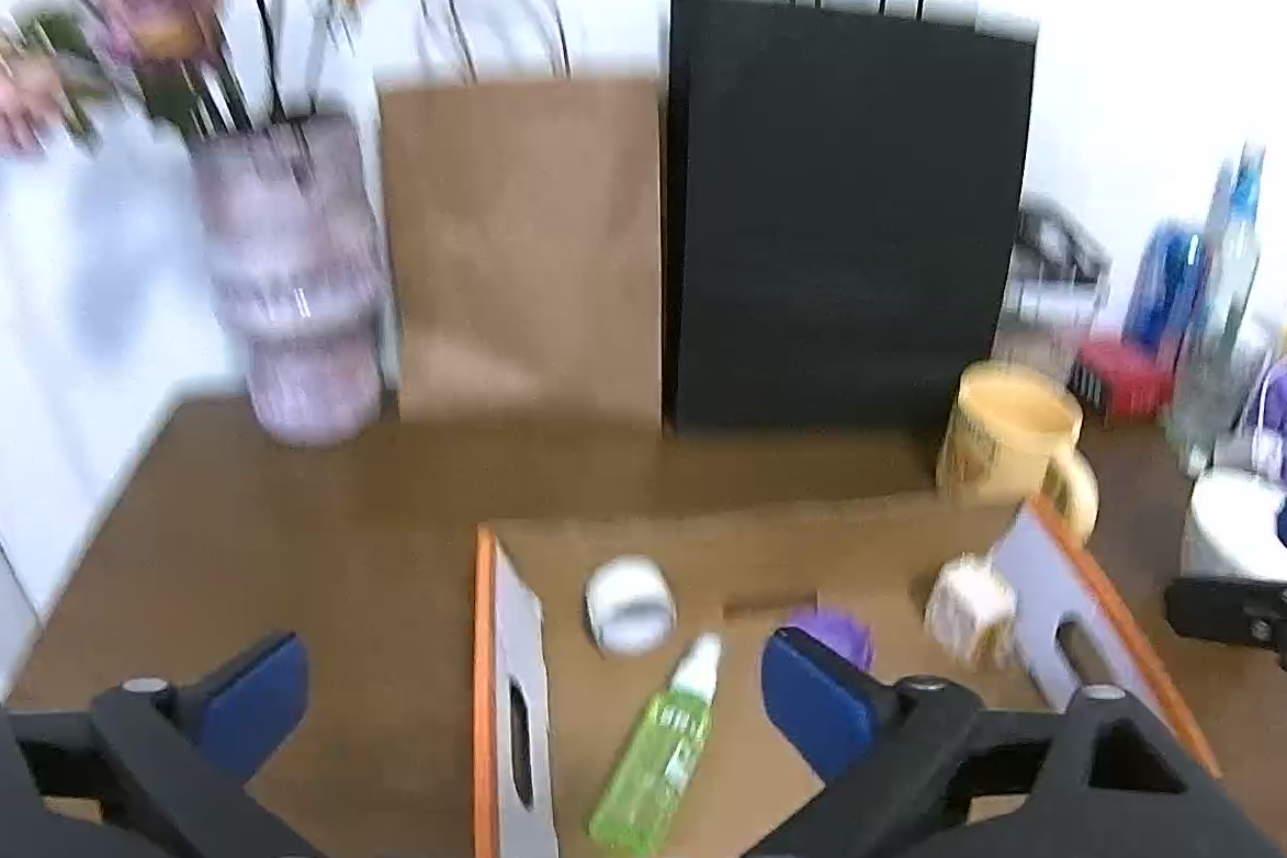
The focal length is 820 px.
- If the centre marker had to be moved to sit on the yellow mug, should the marker go right or left?
(a) left
(b) right
- (b) right
- Which side of the image, left or right, is farther from the yellow mug?
(a) left
(b) right
- (a) left
- Suppose the image were accidentally flipped top-to-bottom. On which side of centre would the black bag @ [844, 170] then be, left or right?
(a) left
(b) right
- (b) right
